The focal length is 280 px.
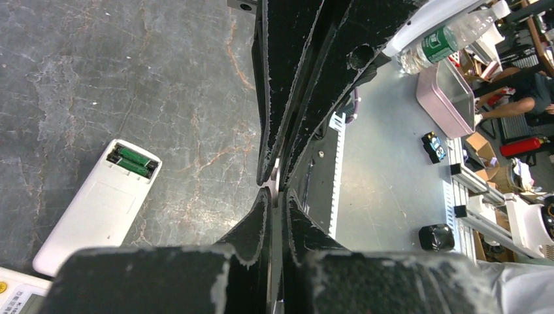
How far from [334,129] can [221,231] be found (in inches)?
10.85

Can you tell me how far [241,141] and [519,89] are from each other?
147.07 inches

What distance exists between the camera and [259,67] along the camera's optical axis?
0.146 m

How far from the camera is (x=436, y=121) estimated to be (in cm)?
74.7

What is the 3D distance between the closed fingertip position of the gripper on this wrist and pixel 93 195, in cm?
20.4

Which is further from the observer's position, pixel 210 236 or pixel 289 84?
pixel 210 236

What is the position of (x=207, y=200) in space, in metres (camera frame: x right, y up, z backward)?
(-0.088, -0.051, -0.337)

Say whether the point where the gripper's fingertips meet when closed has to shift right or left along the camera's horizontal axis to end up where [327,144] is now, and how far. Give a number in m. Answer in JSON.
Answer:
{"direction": "right", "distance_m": 0.081}

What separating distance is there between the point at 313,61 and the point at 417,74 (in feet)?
2.590

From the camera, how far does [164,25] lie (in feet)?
1.223

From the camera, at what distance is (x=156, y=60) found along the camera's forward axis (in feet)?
1.151

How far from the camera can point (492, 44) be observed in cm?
118.3

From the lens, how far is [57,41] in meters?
0.293

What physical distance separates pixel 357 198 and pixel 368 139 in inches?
5.24

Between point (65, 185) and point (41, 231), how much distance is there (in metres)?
0.043

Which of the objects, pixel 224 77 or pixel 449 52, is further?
pixel 449 52

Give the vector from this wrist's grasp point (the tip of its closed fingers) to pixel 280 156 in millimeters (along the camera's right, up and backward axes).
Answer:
(2, 19, 18)

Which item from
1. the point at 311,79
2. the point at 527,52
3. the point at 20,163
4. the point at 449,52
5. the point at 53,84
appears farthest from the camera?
the point at 527,52

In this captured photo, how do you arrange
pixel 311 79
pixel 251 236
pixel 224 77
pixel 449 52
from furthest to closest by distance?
pixel 449 52 → pixel 224 77 → pixel 311 79 → pixel 251 236

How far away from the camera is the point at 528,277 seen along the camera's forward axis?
71.1cm

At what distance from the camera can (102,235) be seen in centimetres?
25.3

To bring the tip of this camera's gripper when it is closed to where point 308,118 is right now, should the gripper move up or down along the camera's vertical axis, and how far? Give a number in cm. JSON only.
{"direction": "up", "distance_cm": 3.5}

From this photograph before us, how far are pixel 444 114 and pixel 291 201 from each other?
0.748 m

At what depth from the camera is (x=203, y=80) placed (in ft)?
1.253

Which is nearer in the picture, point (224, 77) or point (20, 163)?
point (20, 163)

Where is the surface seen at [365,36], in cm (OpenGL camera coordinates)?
(2.8, 4.0, -9.2)

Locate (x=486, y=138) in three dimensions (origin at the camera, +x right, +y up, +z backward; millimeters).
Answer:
(2517, 240, -3436)
